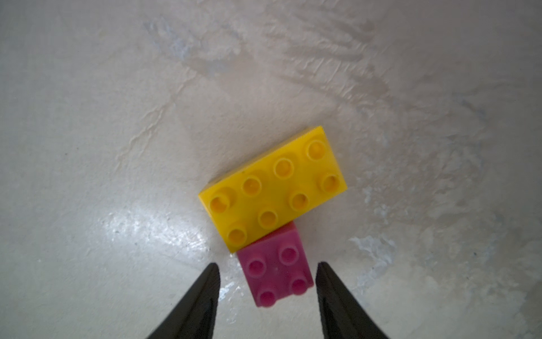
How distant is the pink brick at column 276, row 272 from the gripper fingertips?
4 mm

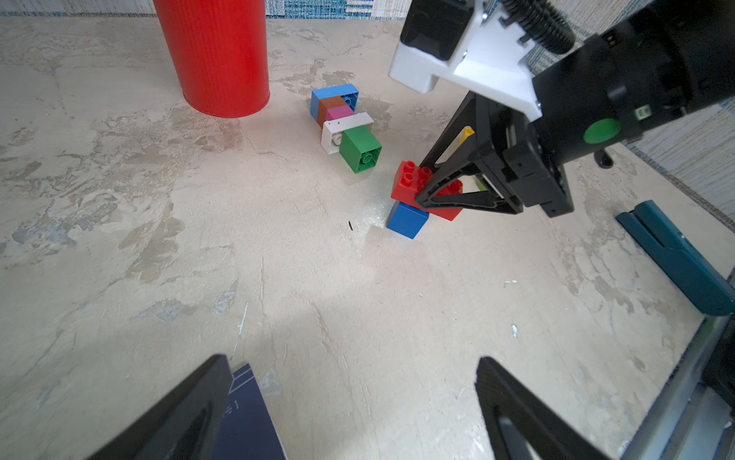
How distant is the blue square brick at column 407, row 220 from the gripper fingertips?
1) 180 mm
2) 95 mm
1) 180 mm

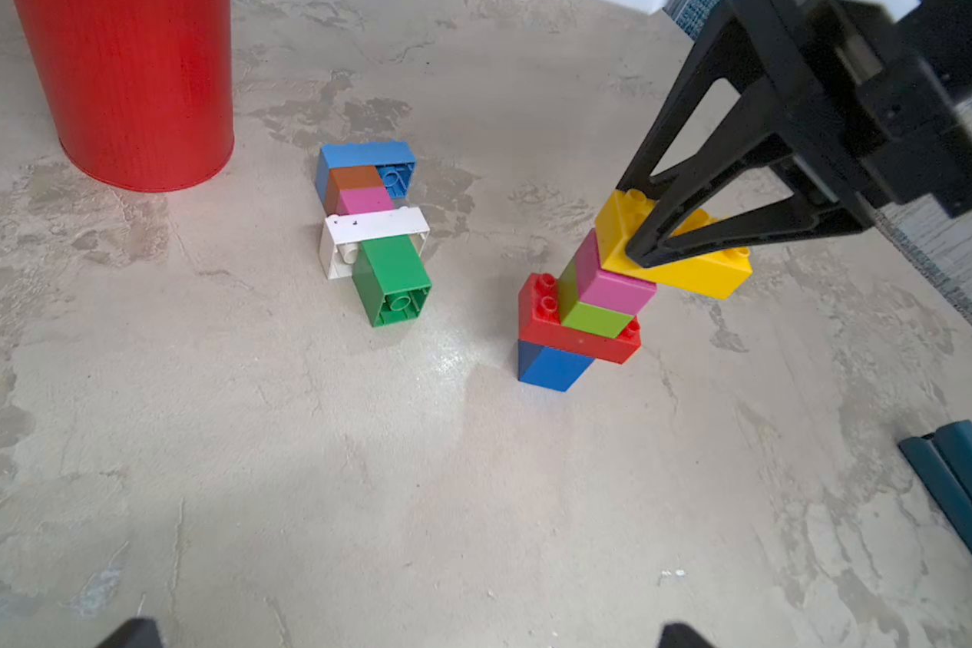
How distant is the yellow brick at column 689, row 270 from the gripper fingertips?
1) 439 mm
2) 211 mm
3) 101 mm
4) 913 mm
2) 211 mm

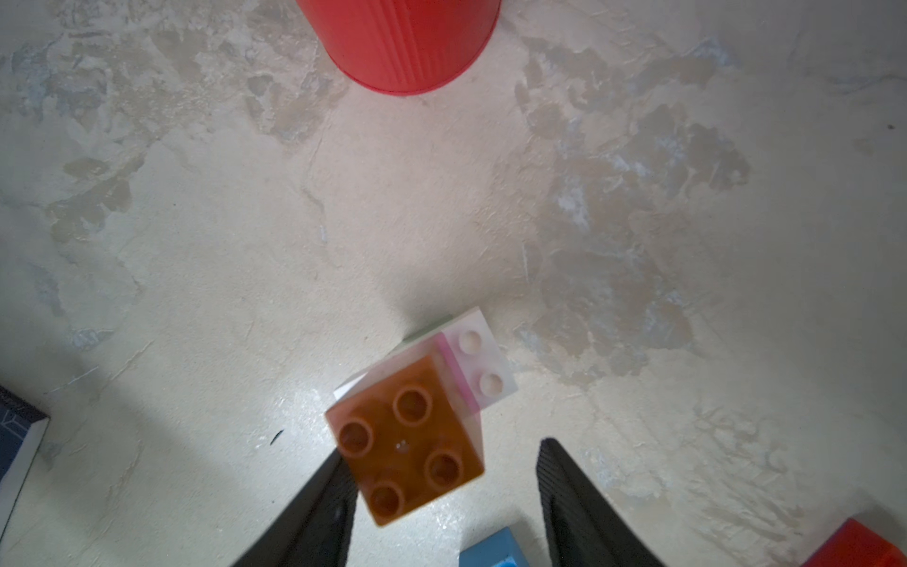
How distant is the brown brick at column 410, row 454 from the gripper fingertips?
18 mm

